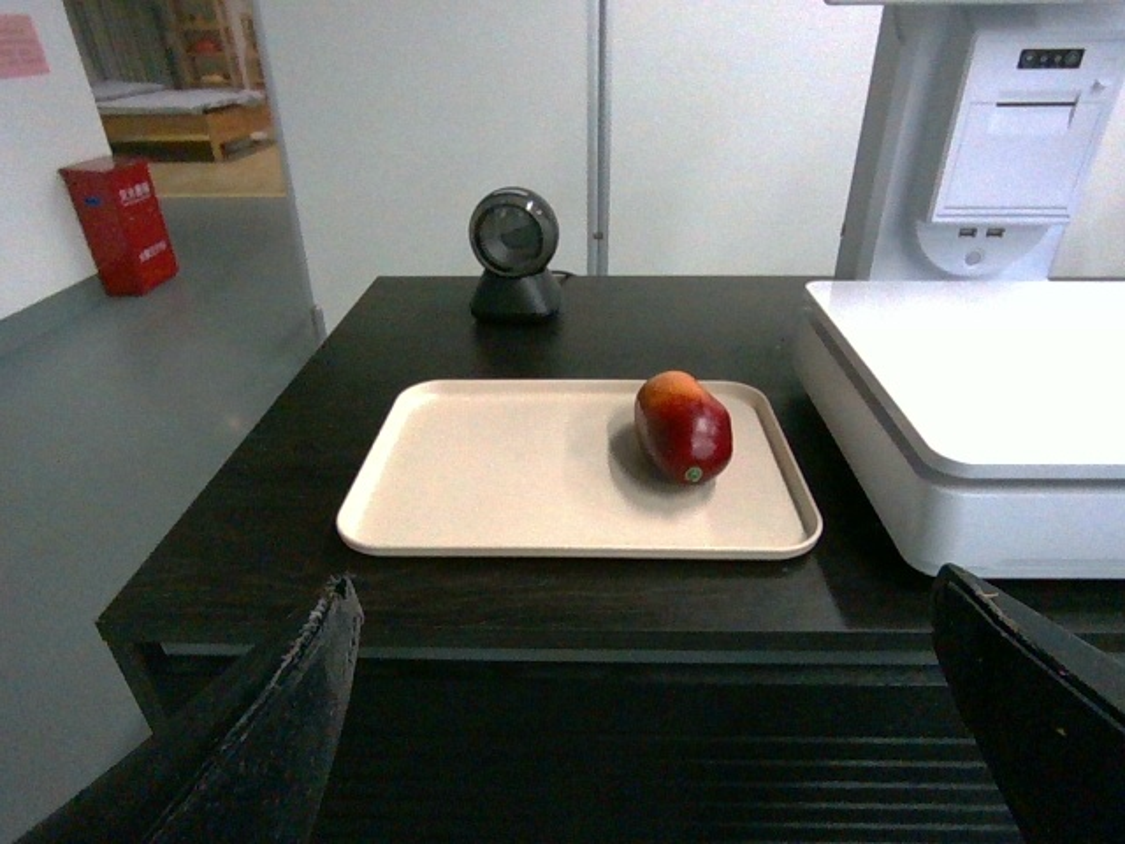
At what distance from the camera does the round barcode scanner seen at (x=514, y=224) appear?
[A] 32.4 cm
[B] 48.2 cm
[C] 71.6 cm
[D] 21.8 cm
[C]
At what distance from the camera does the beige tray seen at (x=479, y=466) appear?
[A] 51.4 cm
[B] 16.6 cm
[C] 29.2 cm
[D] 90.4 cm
[A]
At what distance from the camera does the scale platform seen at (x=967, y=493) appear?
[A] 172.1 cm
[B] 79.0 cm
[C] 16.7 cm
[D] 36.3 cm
[D]
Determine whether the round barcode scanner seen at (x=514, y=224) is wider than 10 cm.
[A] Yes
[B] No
[B]
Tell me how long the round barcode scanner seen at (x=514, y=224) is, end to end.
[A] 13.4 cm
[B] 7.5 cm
[A]
